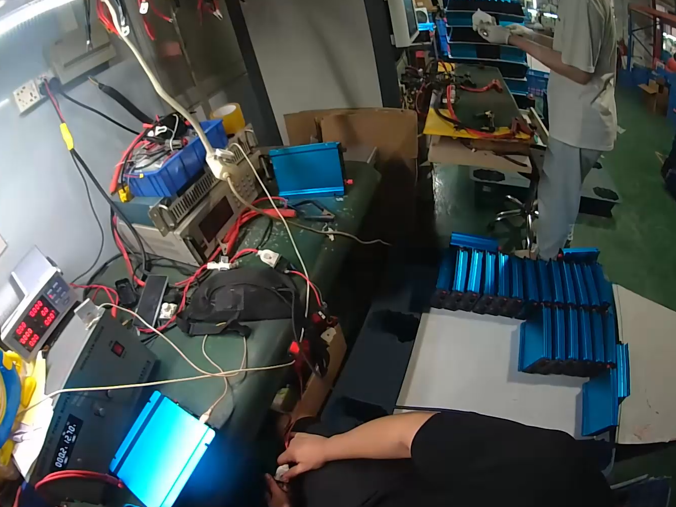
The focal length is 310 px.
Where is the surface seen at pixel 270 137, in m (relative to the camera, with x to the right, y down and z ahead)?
(-0.382, -0.659, 1.646)

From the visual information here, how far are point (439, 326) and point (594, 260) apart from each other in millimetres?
849

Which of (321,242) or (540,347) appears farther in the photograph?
(540,347)

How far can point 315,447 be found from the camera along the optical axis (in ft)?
1.843

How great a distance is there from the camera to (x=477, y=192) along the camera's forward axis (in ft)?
6.215

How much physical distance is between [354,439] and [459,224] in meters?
1.565

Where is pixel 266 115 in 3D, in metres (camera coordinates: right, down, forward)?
(-0.388, -0.756, 1.546)

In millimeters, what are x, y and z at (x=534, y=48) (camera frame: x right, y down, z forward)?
(634, -636, 664)

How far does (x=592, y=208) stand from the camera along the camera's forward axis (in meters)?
1.701

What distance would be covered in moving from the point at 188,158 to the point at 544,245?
153.6cm

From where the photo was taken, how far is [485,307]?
3.805ft

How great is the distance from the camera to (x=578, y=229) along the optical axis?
156.8 centimetres

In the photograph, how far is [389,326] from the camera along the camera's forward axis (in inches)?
51.32

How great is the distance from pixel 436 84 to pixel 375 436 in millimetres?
1549

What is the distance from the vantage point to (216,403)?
0.507m

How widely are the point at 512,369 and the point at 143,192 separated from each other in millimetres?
1372

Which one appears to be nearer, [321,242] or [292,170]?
[321,242]

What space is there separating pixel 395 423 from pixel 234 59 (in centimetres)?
170.5

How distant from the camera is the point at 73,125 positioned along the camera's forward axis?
2.176ft

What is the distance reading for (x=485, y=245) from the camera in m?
1.256
